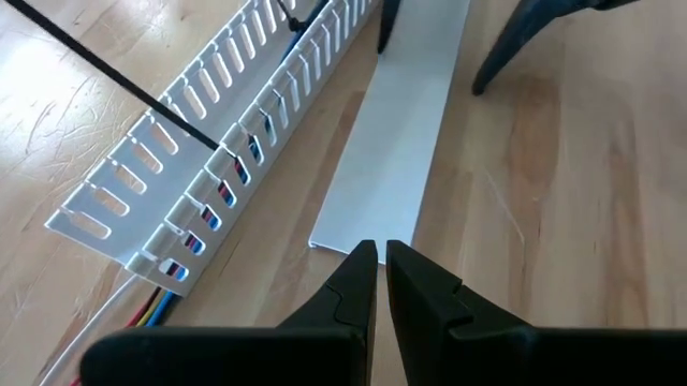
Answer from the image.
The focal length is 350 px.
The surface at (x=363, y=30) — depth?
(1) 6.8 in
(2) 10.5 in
(2) 10.5 in
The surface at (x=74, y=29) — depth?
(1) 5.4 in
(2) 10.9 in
(2) 10.9 in
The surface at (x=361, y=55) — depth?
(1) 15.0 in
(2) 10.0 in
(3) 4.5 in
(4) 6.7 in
(2) 10.0 in
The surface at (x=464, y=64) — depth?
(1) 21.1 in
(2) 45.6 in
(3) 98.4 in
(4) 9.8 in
(4) 9.8 in
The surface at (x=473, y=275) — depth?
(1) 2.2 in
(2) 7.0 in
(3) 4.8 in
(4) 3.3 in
(2) 7.0 in
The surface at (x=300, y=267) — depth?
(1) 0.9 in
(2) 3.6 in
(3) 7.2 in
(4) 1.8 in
(3) 7.2 in
